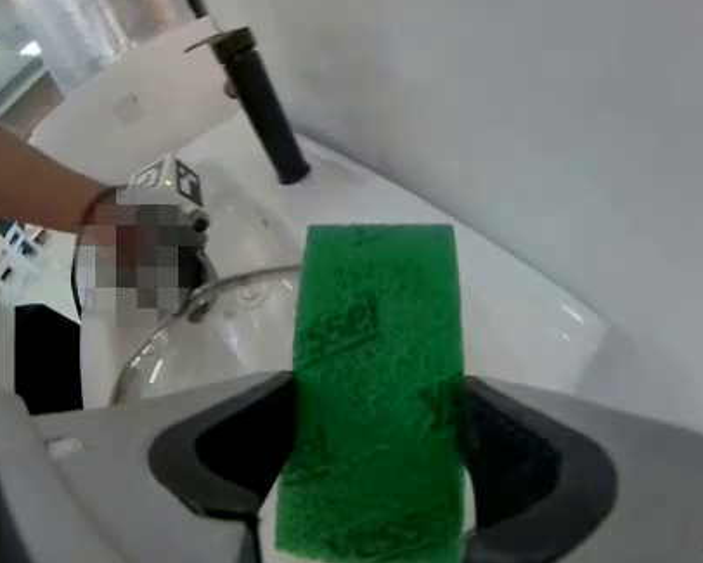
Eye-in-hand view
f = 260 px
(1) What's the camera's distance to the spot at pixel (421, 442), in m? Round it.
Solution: 0.09 metres.
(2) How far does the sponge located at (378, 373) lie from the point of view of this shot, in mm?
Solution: 101 millimetres.
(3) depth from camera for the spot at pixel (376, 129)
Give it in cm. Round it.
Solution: 22 centimetres.
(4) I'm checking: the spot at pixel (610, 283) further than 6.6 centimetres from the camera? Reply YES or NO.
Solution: YES.
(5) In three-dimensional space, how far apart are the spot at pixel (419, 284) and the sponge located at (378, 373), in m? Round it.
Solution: 0.04 metres.
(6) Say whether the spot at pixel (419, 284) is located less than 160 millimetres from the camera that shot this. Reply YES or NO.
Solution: YES.
